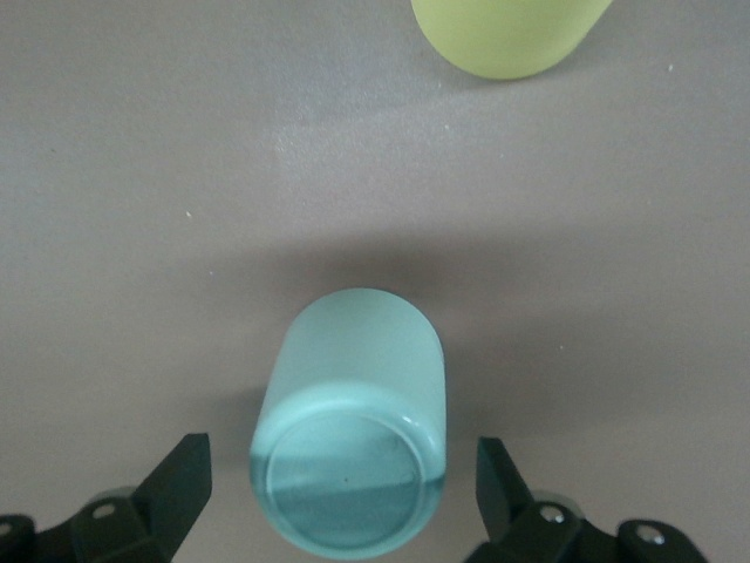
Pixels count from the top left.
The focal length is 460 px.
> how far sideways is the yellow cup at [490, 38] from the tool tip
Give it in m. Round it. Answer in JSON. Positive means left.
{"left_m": -0.05}
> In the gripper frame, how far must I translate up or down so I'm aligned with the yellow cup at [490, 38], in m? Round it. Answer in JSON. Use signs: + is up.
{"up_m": 0.14}
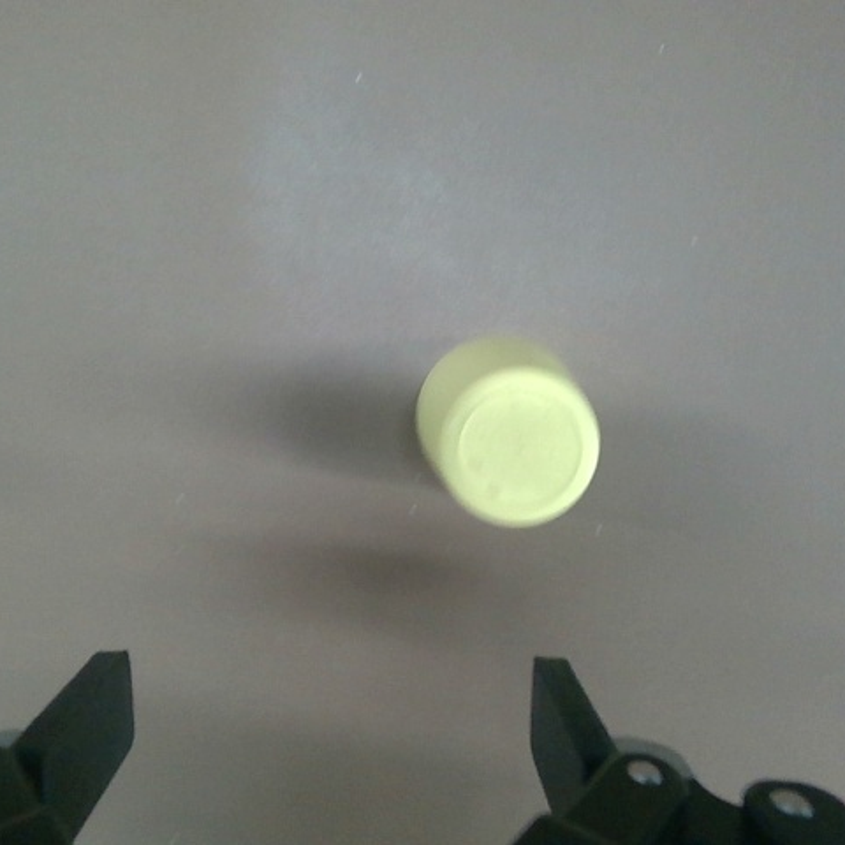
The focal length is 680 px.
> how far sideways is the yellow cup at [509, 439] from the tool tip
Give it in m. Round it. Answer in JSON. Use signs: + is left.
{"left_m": -0.06}
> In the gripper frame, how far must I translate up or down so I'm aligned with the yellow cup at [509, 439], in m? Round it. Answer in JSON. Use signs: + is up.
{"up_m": 0.05}
